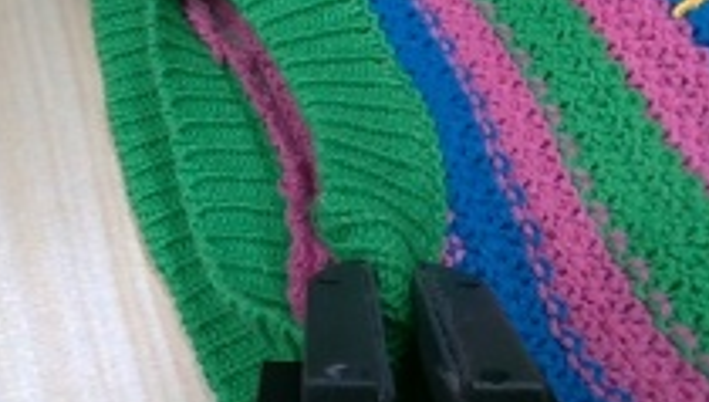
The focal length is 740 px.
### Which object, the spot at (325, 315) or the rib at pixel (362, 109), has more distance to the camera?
the rib at pixel (362, 109)

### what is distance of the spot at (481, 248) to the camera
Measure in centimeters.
11.0 cm

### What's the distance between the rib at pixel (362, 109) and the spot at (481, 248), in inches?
1.3 in

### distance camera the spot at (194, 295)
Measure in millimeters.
114 mm

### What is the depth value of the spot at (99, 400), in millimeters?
125 mm

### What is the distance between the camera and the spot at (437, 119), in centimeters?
12.8 cm

